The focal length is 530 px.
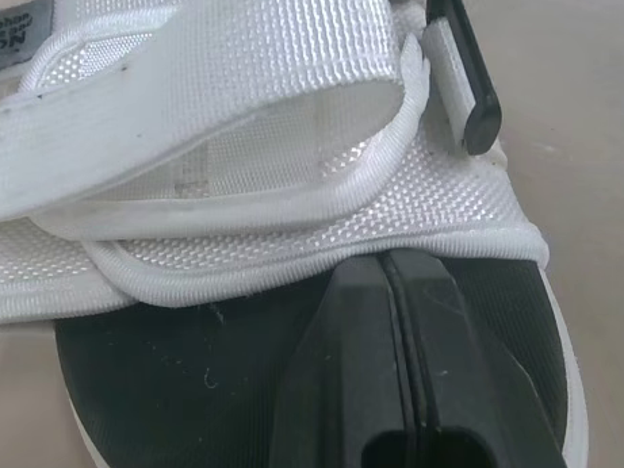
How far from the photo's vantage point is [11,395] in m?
0.102

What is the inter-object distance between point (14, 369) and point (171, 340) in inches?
1.30

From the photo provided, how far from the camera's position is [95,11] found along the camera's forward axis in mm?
132

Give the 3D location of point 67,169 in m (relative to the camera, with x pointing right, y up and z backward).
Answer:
(-0.044, 0.011, -0.098)

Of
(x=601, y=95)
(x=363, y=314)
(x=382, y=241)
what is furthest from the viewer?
(x=601, y=95)

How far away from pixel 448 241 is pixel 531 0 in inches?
4.89

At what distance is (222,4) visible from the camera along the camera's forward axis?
9.0cm

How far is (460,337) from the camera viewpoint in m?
0.063

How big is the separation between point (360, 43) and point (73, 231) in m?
0.065

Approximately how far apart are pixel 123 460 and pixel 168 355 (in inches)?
0.76

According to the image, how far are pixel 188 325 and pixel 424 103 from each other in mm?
63

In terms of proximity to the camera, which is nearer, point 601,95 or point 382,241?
point 382,241

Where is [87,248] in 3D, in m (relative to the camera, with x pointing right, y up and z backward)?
(-0.044, -0.003, -0.107)

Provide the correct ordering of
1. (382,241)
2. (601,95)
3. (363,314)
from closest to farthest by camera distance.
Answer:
(363,314) → (382,241) → (601,95)

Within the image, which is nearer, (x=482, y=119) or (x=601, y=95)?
(x=482, y=119)

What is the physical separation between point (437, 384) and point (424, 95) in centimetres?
6.7

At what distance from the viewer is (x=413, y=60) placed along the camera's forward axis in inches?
4.26

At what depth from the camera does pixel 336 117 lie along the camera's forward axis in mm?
95

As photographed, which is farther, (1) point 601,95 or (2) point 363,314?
(1) point 601,95

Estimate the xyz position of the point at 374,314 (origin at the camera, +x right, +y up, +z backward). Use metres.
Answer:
(0.008, -0.010, -0.066)

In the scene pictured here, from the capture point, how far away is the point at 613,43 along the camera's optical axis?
0.153 meters

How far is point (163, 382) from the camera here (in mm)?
95

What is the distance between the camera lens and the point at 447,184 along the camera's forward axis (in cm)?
10.4
